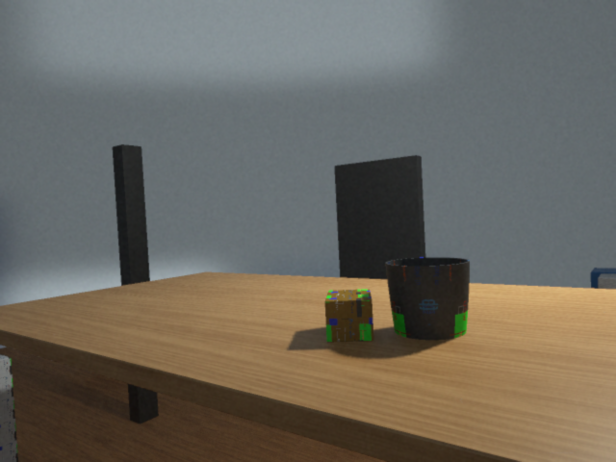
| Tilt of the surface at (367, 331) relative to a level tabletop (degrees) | 90 |
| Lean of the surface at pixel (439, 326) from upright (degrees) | 6 |
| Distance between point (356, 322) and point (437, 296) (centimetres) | 11.9 |
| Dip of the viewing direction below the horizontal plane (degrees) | 2 |
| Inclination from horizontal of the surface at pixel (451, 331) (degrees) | 84 |
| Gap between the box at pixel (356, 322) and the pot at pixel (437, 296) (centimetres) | 2.7 |
